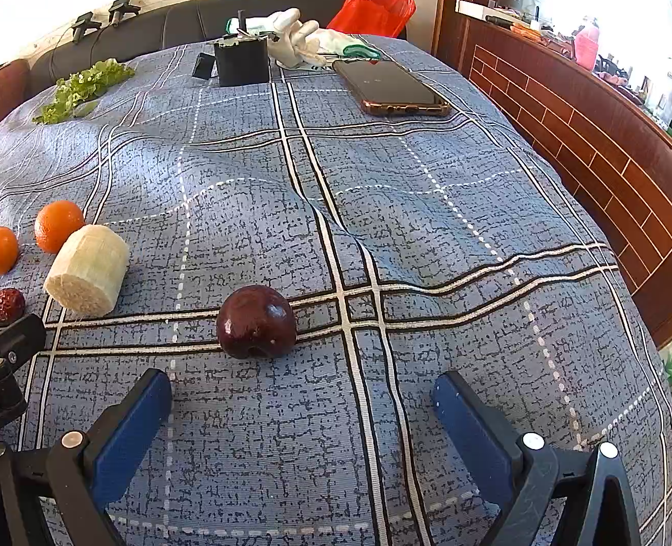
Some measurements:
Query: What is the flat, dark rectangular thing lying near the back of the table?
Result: It's a smartphone lying on the tablecloth.
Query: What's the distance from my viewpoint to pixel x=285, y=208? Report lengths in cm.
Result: Approx. 14 centimeters.
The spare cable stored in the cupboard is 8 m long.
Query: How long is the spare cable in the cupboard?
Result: It's 8 m long.
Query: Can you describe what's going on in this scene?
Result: A gripper with blue pads is reaching over a table covered in a blue-grey checked cloth, with a dark red round fruit between its fingers. To the left are a pale cut piece of fruit, small orange fruits and some leafy greens. Farther back lie a phone, gloves and a black object, with a brick-patterned wooden counter off to the right.
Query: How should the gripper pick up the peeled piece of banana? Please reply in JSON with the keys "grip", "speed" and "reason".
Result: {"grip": "light, with the pads on its sides", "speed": "slow", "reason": "peeled banana is soft and squashes easily"}
